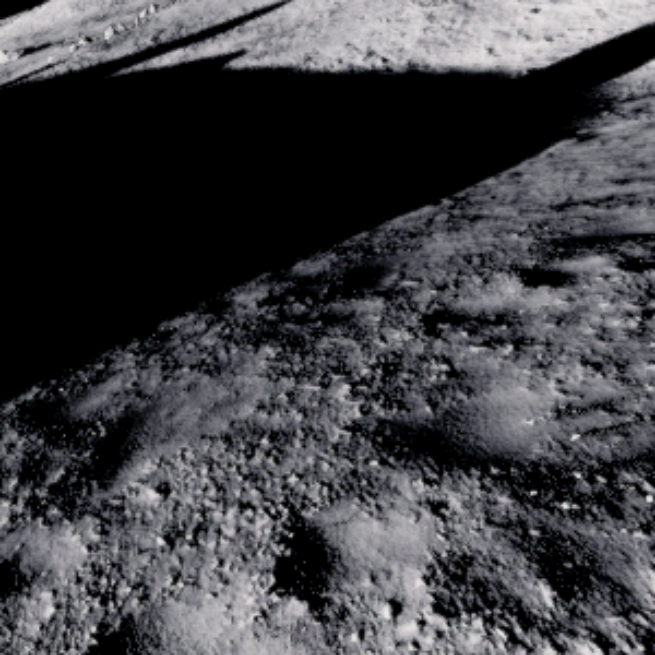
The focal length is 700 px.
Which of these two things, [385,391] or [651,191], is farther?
[651,191]

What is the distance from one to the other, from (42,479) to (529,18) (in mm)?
36497

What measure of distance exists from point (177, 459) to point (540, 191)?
330 inches

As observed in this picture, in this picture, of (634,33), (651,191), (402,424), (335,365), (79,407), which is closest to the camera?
(402,424)

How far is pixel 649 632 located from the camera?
2730 mm

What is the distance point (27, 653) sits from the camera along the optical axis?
11.3ft

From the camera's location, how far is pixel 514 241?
845 centimetres

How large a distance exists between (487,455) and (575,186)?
7869 millimetres

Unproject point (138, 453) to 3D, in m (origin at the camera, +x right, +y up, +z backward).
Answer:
(-1.47, -0.98, -5.20)

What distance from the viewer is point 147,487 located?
184 inches

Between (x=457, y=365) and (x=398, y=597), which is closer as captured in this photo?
(x=398, y=597)

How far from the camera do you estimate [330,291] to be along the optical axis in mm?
8422

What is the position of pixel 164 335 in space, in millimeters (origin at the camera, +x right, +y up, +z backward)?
(-2021, -114, -8397)

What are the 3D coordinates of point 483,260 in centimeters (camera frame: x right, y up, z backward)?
(164, 69, -788)

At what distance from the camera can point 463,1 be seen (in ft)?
139

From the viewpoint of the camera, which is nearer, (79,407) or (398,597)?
(398,597)

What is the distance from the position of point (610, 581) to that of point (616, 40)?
1181 inches

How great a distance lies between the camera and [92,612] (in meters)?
3.61

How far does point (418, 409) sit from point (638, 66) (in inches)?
940

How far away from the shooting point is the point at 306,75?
4125 centimetres

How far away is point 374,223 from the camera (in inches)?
497

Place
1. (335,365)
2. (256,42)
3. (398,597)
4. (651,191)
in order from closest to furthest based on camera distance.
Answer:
(398,597) → (335,365) → (651,191) → (256,42)

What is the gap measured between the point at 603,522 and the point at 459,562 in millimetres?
671
